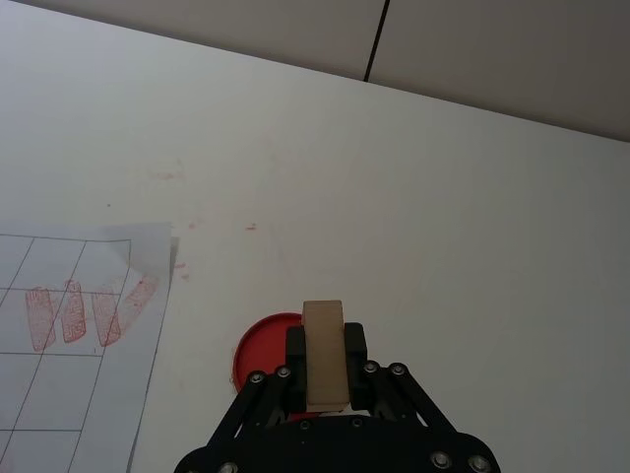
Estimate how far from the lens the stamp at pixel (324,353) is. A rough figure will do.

The distance between the camera and the stamp at pixel (324,353) comes out to 161 millimeters.

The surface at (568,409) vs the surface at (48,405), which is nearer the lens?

For the surface at (568,409) versus the surface at (48,405), closer to the camera is the surface at (48,405).

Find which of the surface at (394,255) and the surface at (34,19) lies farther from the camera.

Seen from the camera, of the surface at (394,255) and the surface at (34,19) the further one is the surface at (34,19).

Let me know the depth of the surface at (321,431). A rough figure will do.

The picture puts the surface at (321,431) at a depth of 109 millimeters.

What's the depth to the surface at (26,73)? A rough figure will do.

The estimated depth of the surface at (26,73) from the camera is 332 millimeters.

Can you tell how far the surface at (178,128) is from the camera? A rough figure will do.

The z-distance from the camera to the surface at (178,128) is 329 millimeters.

